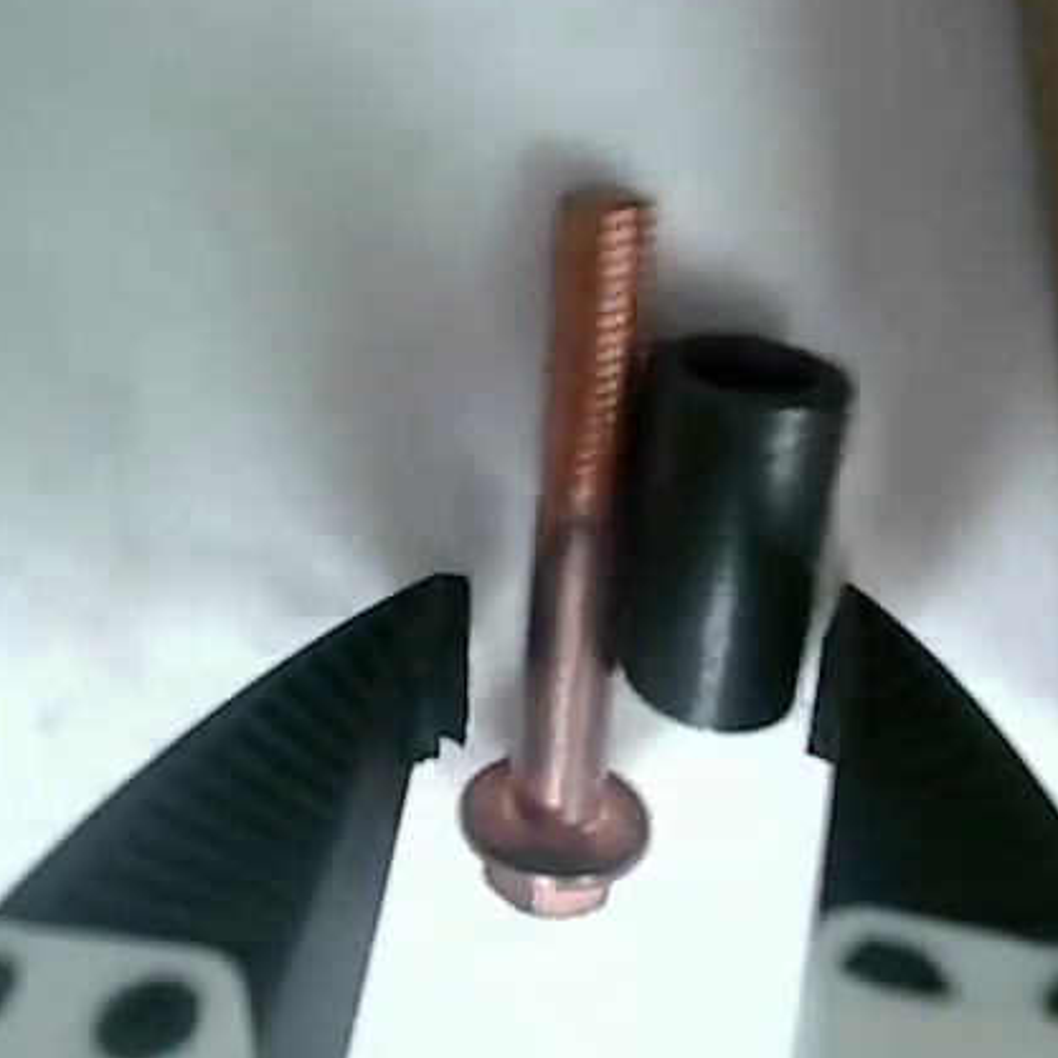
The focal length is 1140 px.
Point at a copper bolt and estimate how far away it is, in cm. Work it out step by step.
Position in the image: (556, 828)
Opposite edges: (555, 917), (558, 211)
Apparent size = √((558 - 555)² + (917 - 211)²) = 706 px
True size ≈ 8.4 cm
Distance from the camera = focal length · true size / apparent size = 1140 · 8.4 / 706 = 13.6 cm
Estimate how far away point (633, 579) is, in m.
0.129
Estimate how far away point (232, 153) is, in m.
0.117
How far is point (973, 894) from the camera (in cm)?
8.4
